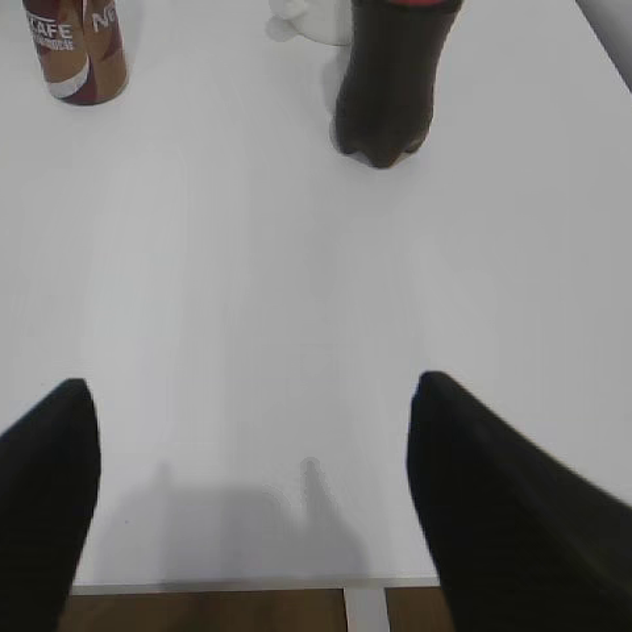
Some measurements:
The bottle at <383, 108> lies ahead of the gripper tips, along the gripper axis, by 27.9 cm.
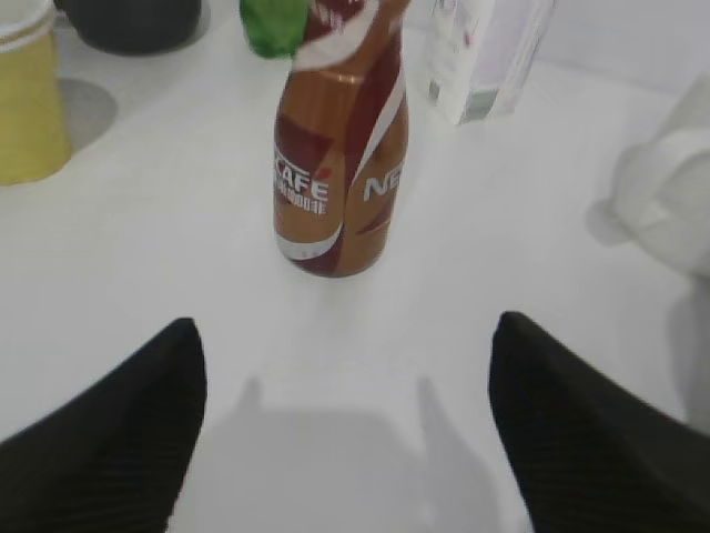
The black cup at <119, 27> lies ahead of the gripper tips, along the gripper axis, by 27.7 cm.
